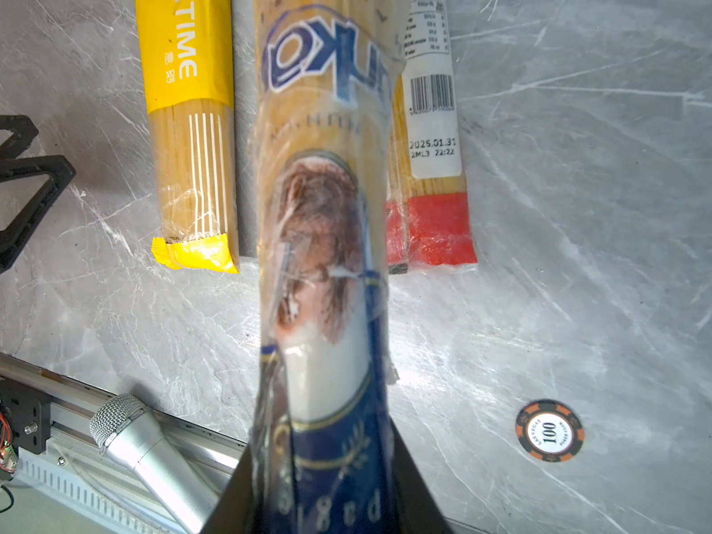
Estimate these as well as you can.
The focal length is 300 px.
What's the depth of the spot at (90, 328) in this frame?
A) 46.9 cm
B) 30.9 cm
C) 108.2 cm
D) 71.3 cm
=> B
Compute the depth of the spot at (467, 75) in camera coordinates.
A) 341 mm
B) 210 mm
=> B
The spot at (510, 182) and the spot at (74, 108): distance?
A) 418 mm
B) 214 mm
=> A
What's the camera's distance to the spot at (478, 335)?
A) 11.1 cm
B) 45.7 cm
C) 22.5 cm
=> C
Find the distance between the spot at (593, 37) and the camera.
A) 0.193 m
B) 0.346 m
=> A
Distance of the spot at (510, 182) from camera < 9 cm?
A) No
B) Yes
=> A
